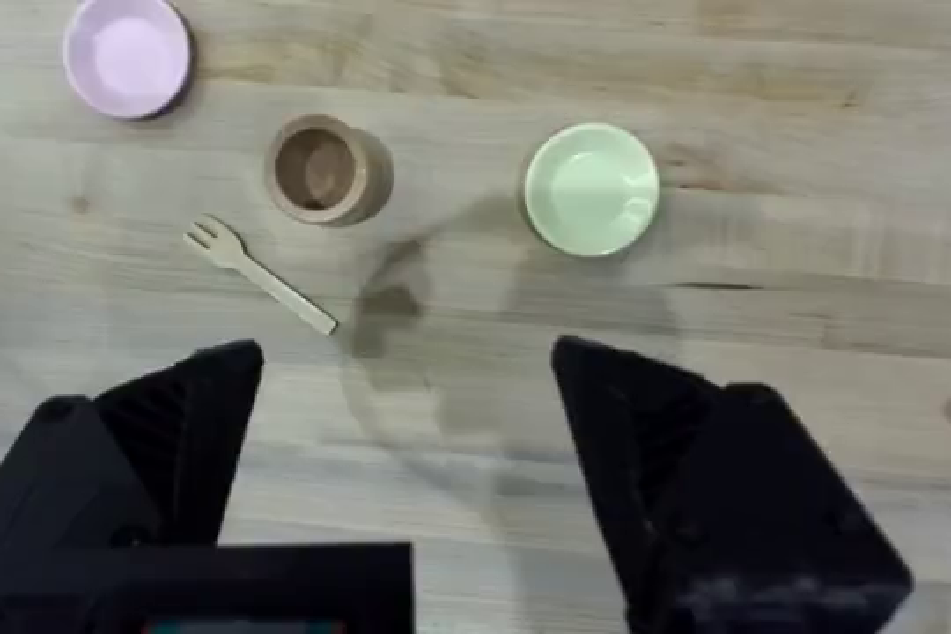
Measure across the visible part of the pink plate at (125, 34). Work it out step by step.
Physical span ≈ 7.8 cm
Endpoints: (66, 58), (189, 58)
Span in the image = 189 - 66 = 123 px
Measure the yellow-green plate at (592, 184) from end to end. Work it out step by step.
Physical span ≈ 8.0 cm
Endpoints: (523, 190), (657, 190)
Span in the image = 657 - 523 = 134 px
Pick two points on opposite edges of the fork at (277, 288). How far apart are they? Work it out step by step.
Physical span ≈ 11.4 cm
Endpoints: (192, 223), (331, 330)
Span in the image = √((331 - 192)² + (330 - 223)²) = 175 px
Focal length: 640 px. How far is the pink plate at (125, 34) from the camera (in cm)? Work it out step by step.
Distance from the camera = focal length × physical span / span in the image = 640 × 7.8 / 123 = 40.6 cm
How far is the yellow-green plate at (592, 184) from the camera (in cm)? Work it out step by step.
Distance from the camera = focal length × physical span / span in the image = 640 × 8.0 / 134 = 38.2 cm
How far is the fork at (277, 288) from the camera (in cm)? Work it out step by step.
Distance from the camera = focal length × physical span / span in the image = 640 × 11.4 / 175 = 41.7 cm
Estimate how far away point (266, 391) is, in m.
0.420
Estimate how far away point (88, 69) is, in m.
0.401
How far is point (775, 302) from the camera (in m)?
0.399
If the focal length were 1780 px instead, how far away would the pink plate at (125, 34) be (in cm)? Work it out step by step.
Distance from the camera = focal length × physical span / span in the image = 1780 × 7.8 / 123 = 112.9 cm
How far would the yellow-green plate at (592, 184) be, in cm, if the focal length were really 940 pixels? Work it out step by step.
Distance from the camera = focal length × physical span / span in the image = 940 × 8.0 / 134 = 56.1 cm
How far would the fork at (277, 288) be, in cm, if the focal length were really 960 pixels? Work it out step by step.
Distance from the camera = focal length × physical span / span in the image = 960 × 11.4 / 175 = 62.5 cm
